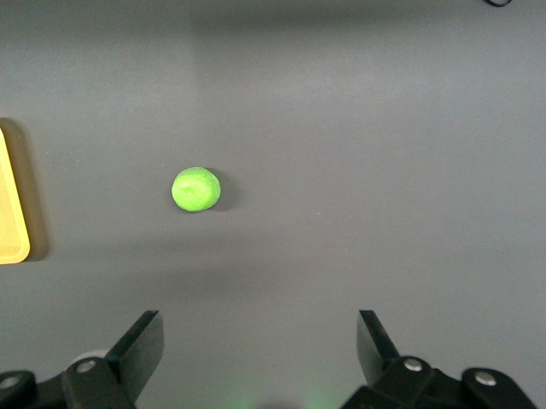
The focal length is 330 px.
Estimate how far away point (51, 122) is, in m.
0.57
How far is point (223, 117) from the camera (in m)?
0.56
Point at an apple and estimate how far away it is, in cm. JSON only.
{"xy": [197, 190], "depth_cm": 52.5}
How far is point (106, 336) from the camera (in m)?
0.65
